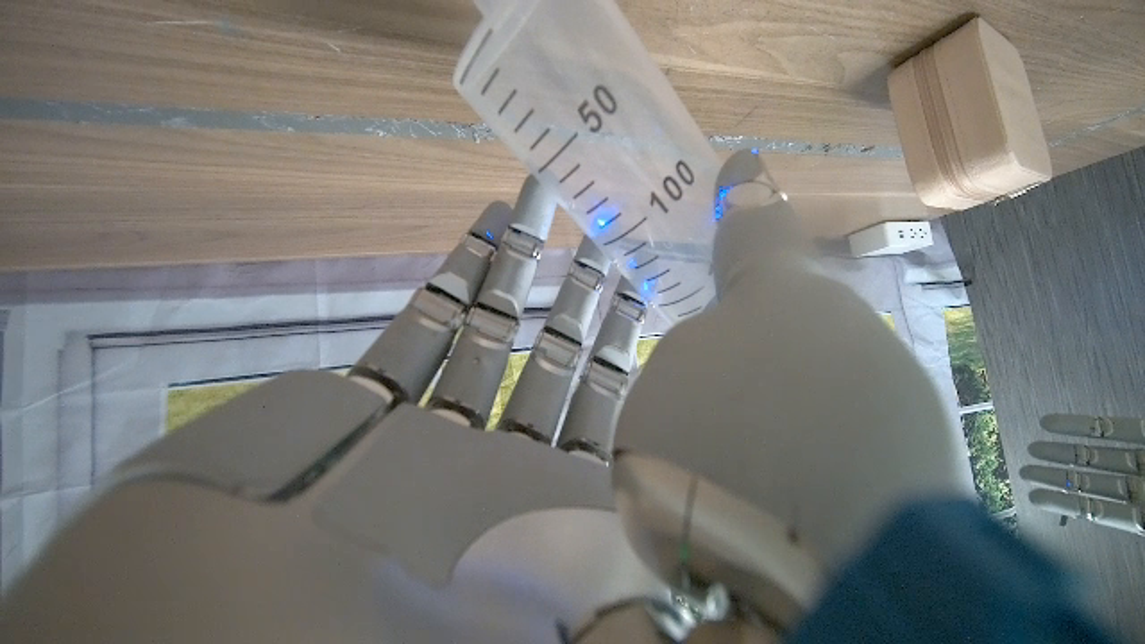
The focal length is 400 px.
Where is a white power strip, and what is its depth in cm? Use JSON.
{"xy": [891, 238], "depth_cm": 74.4}
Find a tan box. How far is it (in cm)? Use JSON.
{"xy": [975, 151], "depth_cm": 25.2}
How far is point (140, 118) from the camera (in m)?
0.226
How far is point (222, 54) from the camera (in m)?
0.196
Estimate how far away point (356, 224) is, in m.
0.398
